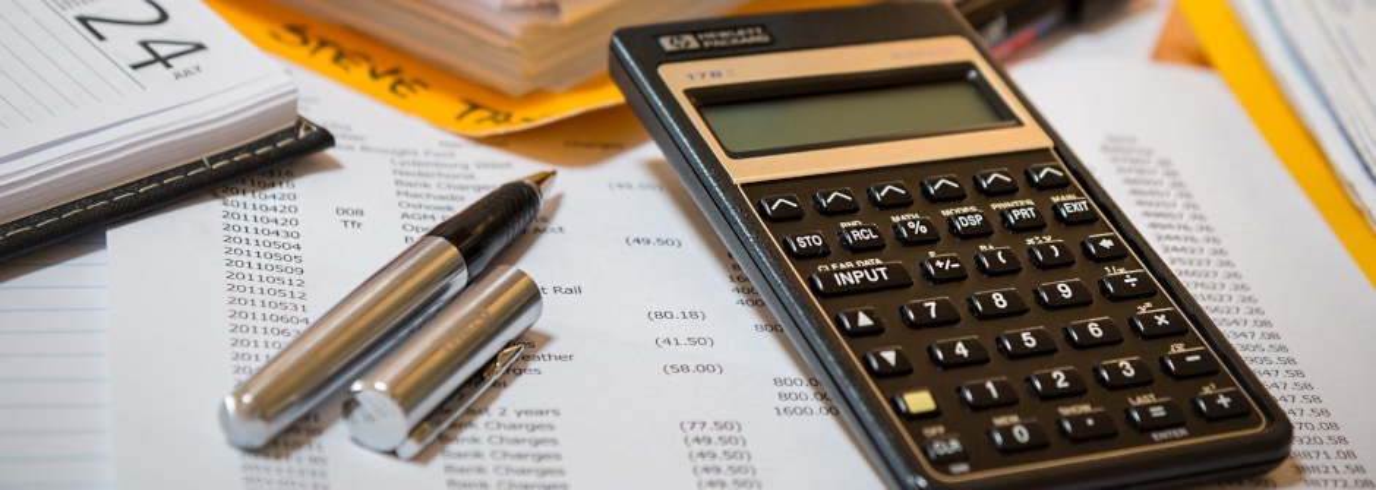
Q1. width of the pen clip, in cm? Digits only.
A1. 0.4

Q2. Is the calculator keypad more than 3.6 cm wide, edge to edge? Write 1 for yes and 0 for no.
A2. 1

Q3. Tell me which is bigger: the pen clip or the calculator keypad.
A3. calculator keypad

Q4. Compute the real length of the calculator lcd screen. Give it in cm. Digits only.
A4. 6.9

Q5. Camera-to-calculator lcd screen range, in cm? Digits only.
A5. 43.7

